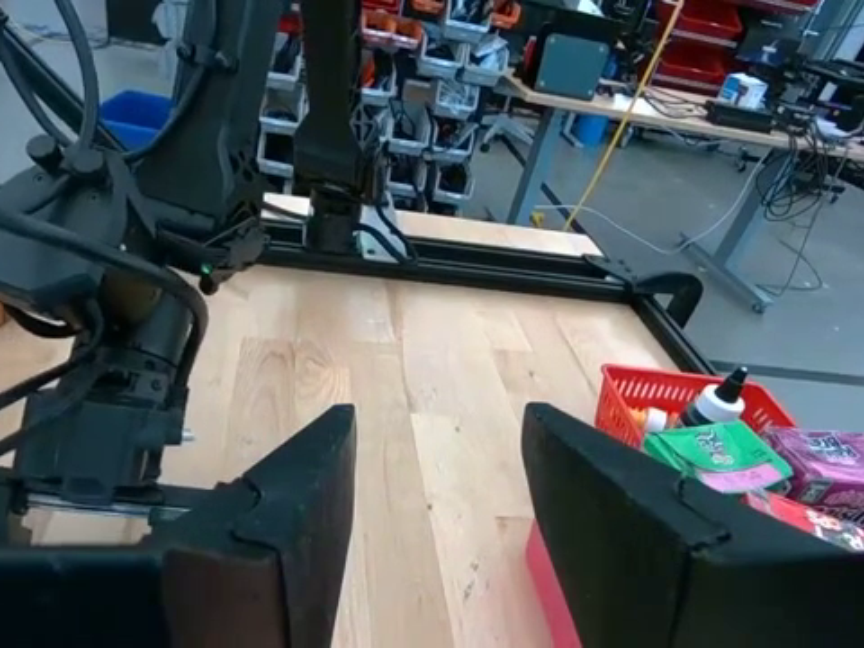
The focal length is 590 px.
> What's the straight-line gap from fingertip to the tiny bottle at <720, 405>? No need to be exact. Tell me briefly.
0.36 metres from the fingertips.
